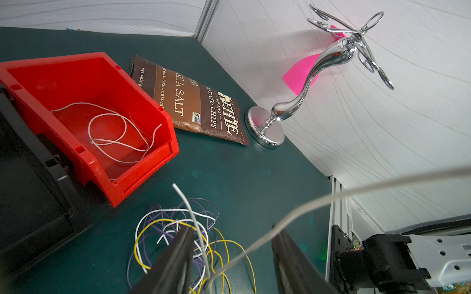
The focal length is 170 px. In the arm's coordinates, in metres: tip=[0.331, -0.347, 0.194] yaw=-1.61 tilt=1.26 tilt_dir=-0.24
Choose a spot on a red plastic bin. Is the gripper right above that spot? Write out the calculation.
Red plastic bin: at (46, 84)
Going straight down, the gripper lands at: (158, 271)
Error right in the image ≈ -0.201 m
Error up in the image ≈ 0.168 m
Image right, in the arm's axes = (cos(yaw), sin(yaw)) = (cos(-1.61), sin(-1.61)) = (-0.039, -0.999)
Image up, in the arm's axes = (-sin(yaw), cos(yaw)) = (0.999, -0.039)
Move = error right · image right + error up · image up = -0.201 · (-0.039, -0.999) + 0.168 · (0.999, -0.039) = (0.176, 0.194) m
New position = tip + move = (0.331, -0.347) + (0.176, 0.194) = (0.507, -0.153) m
Length of the move = √(0.176² + 0.194²) = 0.262 m
Lined up (within 0.02 m)? 0.262 ≥ 0.02, so no
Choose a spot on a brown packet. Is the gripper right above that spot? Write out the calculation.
Brown packet: at (203, 111)
Going straight down, the gripper lands at: (158, 271)
Error right in the image ≈ 0.014 m
Error up in the image ≈ 0.280 m
Image right, in the arm's axes = (cos(yaw), sin(yaw)) = (cos(-1.61), sin(-1.61)) = (-0.039, -0.999)
Image up, in the arm's axes = (-sin(yaw), cos(yaw)) = (0.999, -0.039)
Move = error right · image right + error up · image up = 0.014 · (-0.039, -0.999) + 0.280 · (0.999, -0.039) = (0.279, -0.025) m
New position = tip + move = (0.331, -0.347) + (0.279, -0.025) = (0.610, -0.372) m
Length of the move = √(0.279² + (-0.025)²) = 0.280 m
Lined up (within 0.02 m)? 0.280 ≥ 0.02, so no
